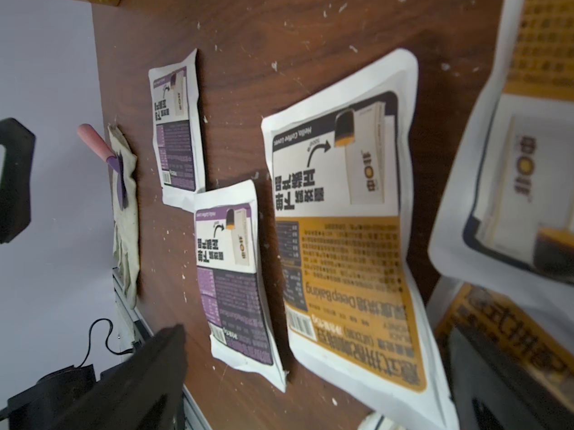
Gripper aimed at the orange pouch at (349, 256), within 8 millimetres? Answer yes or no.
no
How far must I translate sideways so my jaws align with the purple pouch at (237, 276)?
left 43 millimetres
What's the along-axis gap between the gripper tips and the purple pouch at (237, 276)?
approx. 88 millimetres
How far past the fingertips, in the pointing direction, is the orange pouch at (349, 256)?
approx. 29 millimetres
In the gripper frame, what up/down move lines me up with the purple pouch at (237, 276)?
down 58 millimetres
